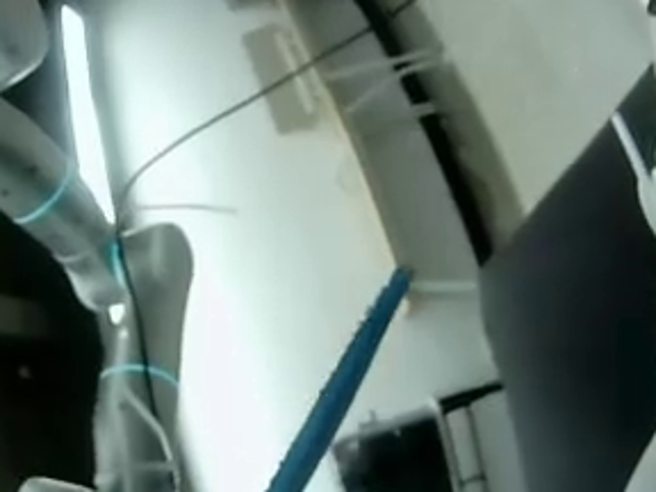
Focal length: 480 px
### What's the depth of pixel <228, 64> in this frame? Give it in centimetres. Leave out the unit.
363.5

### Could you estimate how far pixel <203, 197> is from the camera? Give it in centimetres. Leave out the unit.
342.8

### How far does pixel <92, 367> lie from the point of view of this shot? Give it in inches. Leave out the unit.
115.2

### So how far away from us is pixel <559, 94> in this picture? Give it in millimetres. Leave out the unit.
1649

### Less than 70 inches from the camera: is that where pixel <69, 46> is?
No.

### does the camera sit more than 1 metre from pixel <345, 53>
Yes.

